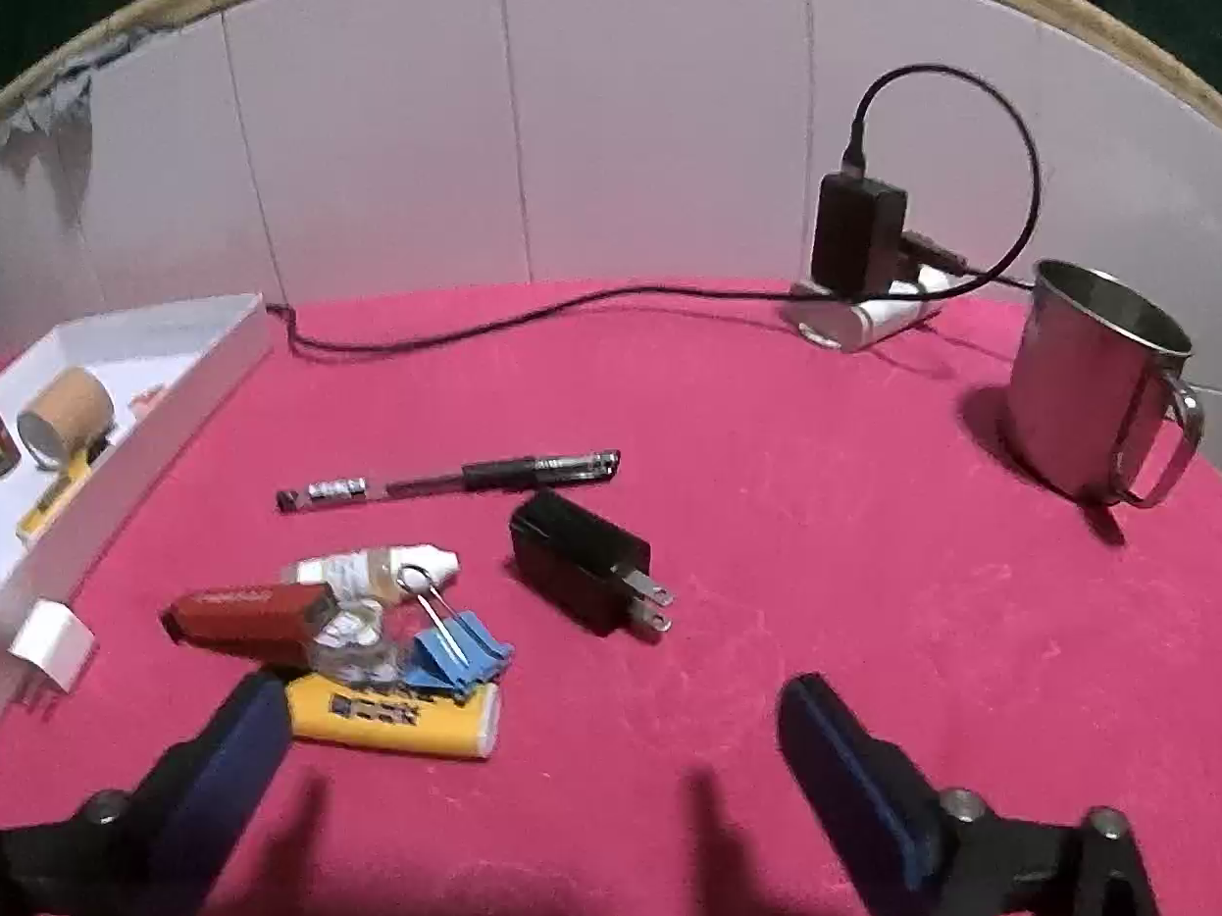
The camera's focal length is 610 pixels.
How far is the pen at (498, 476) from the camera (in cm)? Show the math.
Physical size ≈ 14.6 cm
Edges: (275, 497), (619, 465)
Size in the image = √((619 − 275)² + (497 − 465)²) = 345 px
Distance = focal length × physical size / size in the image = 610 × 14.6 / 345 = 25.8 cm
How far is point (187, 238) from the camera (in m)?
0.39
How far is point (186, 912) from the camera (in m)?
0.06
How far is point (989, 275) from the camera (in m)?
0.23
